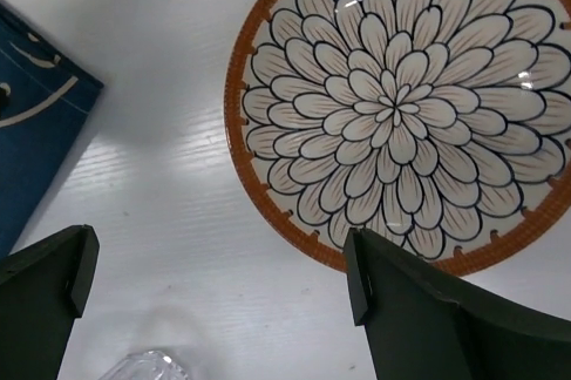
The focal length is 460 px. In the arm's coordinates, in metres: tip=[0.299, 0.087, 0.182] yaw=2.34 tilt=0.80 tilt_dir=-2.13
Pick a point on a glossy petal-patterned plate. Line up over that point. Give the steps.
Glossy petal-patterned plate: at (412, 99)
Spot straight below the gripper: (284, 186)
Offset right in the picture: about 0.075 m
Offset up in the picture: about 0.054 m
Picture right, in the arm's axes = (cos(yaw), sin(yaw)) = (cos(2.34), sin(2.34)) = (-0.696, 0.718)
Picture up, in the arm's axes = (-sin(yaw), cos(yaw)) = (-0.718, -0.696)
Move = offset right * picture right + offset up * picture up = 0.075 * (-0.696, 0.718) + 0.054 * (-0.718, -0.696) = (-0.091, 0.016) m
Target = tip + move = (0.299, 0.087) + (-0.091, 0.016) = (0.208, 0.103) m
Distance to move = sqrt((-0.091)^2 + 0.016^2) = 0.092 m
Already lined up (within 0.02 m)? 0.092 >= 0.02, so no
